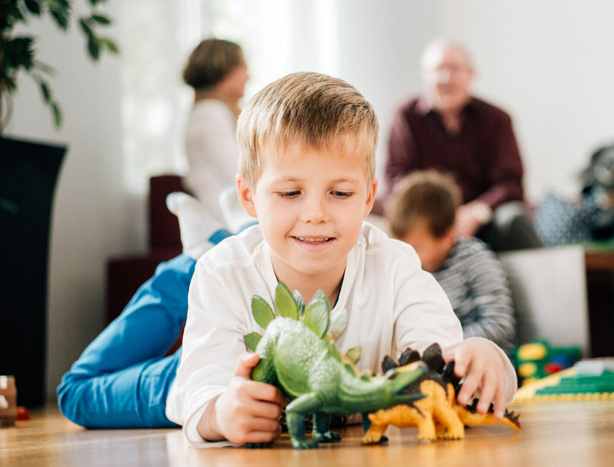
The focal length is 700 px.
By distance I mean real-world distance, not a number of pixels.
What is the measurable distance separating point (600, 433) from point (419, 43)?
3.84 m

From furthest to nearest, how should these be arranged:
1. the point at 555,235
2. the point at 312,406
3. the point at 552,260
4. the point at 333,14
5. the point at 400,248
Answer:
the point at 333,14 → the point at 555,235 → the point at 552,260 → the point at 400,248 → the point at 312,406

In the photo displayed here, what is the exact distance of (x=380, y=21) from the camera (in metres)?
4.20

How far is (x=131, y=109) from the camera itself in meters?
3.03

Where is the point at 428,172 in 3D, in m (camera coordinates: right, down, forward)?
(0.47, -0.24, 2.70)

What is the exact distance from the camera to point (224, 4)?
361 cm

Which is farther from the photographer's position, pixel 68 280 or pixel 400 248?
pixel 68 280

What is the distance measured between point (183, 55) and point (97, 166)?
837 mm

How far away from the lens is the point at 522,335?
90.3 inches

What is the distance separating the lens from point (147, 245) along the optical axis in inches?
122

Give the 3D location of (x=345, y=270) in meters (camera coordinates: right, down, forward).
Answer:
(0.05, 0.05, 0.98)

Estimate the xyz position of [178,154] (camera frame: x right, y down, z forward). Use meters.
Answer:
(-0.61, -0.37, 3.31)

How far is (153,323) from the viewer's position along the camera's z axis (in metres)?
1.35

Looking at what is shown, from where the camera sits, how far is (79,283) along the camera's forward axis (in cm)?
263

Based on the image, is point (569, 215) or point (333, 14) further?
point (333, 14)

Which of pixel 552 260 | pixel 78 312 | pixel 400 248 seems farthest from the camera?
pixel 78 312

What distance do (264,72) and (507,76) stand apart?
154 cm

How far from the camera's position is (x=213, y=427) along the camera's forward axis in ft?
2.65

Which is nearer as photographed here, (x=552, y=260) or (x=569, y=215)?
(x=552, y=260)

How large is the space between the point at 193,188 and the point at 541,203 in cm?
168

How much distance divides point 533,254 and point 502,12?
2610 mm

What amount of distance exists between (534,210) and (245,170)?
276 cm

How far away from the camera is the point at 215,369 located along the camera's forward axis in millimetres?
866
